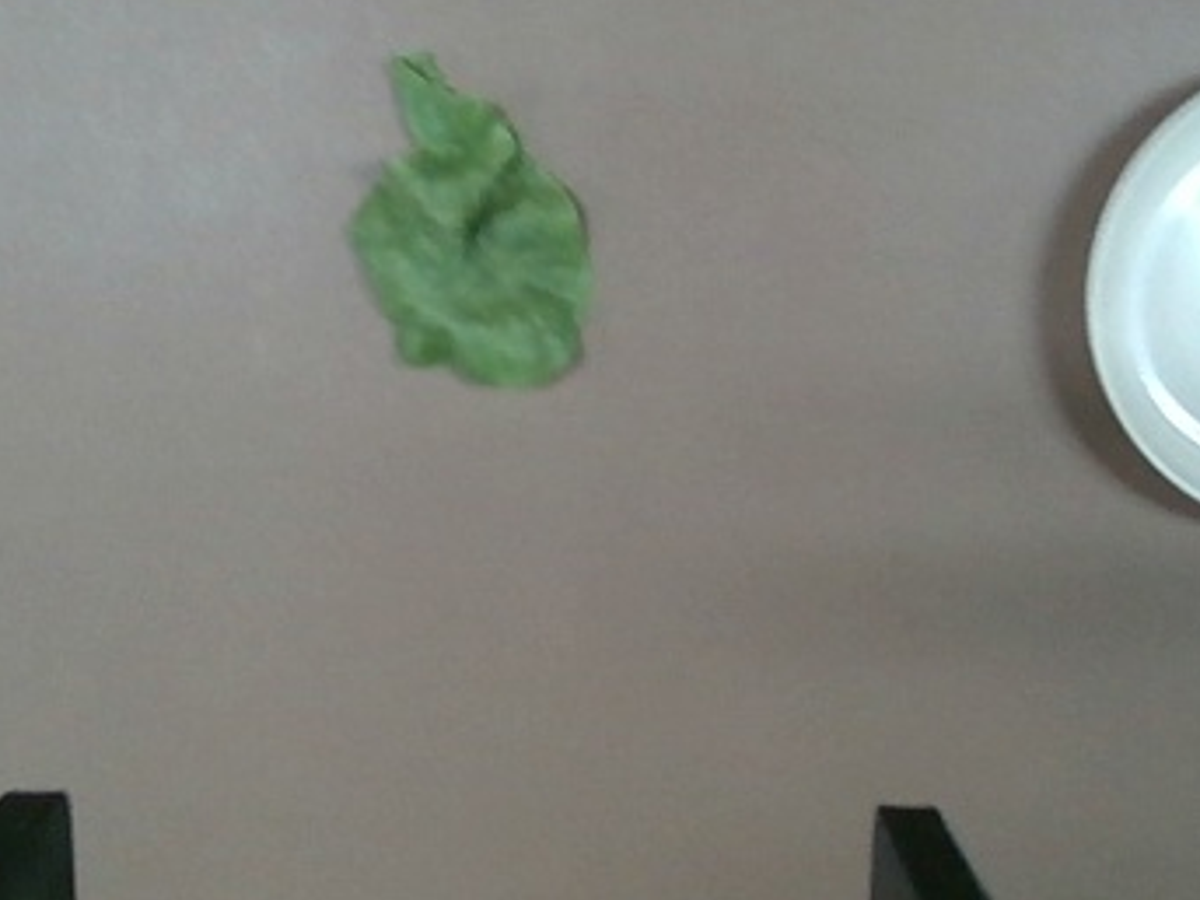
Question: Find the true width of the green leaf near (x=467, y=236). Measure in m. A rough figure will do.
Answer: A gripper closing on the green leaf near (x=467, y=236) needs an opening of about 0.10 m.

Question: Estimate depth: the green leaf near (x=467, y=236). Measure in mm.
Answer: Relative to the camera, the green leaf near (x=467, y=236) sits at a depth of 576 mm.

